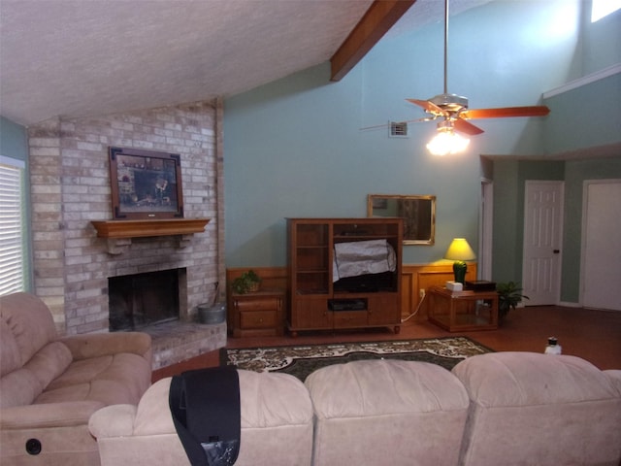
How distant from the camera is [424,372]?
1367 millimetres

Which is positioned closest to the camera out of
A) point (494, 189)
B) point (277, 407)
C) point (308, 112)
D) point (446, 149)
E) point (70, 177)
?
point (277, 407)

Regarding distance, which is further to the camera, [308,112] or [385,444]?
[308,112]

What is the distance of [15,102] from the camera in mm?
2746

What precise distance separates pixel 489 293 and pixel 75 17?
490cm

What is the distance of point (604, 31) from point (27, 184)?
22.2 feet

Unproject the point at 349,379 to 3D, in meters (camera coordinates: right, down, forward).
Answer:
(0.12, 0.45, 1.31)

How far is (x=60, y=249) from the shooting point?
345cm

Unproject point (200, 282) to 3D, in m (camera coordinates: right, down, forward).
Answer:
(-1.22, 0.54, 4.75)

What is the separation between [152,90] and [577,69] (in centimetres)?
557

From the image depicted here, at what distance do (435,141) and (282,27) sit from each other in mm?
1659

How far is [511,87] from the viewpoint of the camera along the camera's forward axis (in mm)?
5684

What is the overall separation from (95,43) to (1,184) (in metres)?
1.24

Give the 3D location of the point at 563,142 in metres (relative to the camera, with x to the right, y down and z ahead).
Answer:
(3.28, -1.18, 5.55)

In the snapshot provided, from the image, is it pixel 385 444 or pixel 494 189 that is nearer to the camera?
pixel 385 444

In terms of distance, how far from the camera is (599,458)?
1361 millimetres

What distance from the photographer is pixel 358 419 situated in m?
1.22

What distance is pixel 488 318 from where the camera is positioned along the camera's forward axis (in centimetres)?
543

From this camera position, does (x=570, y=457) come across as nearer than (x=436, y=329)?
Yes

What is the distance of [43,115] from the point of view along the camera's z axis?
10.5ft

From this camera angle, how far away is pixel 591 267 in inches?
248

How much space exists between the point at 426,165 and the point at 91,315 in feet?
13.7

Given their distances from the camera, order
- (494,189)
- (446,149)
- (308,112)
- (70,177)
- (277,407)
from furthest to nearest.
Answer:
(494,189) → (308,112) → (70,177) → (446,149) → (277,407)
